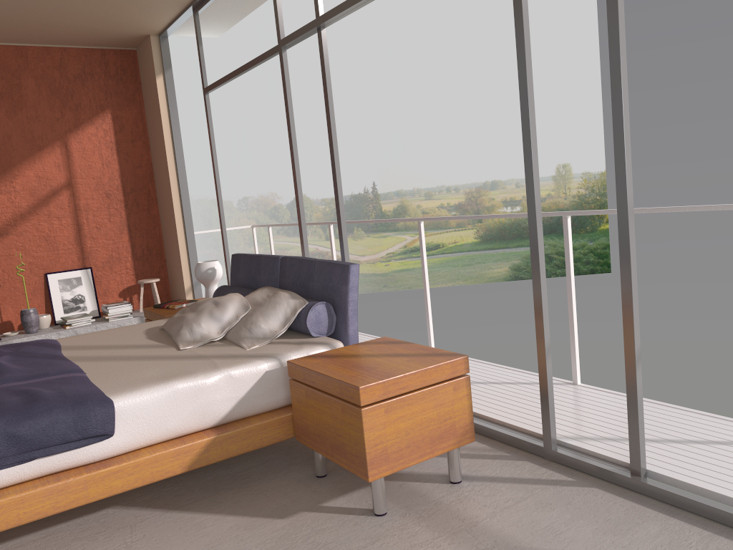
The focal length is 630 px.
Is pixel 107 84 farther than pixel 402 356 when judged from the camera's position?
Yes

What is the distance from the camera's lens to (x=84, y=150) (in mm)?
6807

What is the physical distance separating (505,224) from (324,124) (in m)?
7.55

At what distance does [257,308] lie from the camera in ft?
11.6

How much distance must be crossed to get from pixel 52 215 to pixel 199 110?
18.1 m

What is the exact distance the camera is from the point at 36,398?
2.57 metres

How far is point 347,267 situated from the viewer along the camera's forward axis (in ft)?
11.0

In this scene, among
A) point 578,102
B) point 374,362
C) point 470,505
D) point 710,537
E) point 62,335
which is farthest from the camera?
point 578,102

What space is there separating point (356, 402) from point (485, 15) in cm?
2231

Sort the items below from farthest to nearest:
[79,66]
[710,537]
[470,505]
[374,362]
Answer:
1. [79,66]
2. [374,362]
3. [470,505]
4. [710,537]

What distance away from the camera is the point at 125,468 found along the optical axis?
103 inches

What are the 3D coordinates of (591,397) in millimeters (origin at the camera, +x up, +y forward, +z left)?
(-667, 3470, -1231)

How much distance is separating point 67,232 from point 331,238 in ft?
9.89

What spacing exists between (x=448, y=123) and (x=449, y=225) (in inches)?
143

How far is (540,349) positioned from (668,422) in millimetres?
766

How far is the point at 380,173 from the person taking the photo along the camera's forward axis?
23.3 meters

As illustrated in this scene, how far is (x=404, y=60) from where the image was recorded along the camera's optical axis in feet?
74.3

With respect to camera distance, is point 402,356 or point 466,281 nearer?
point 402,356

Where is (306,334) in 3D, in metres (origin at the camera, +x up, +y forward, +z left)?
(-0.32, 3.42, 0.33)

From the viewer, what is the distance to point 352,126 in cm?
2317

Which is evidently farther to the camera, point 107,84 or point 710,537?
point 107,84

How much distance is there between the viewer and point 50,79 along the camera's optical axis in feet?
21.7

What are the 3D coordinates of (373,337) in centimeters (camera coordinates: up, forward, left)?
(-54, 546, -6)
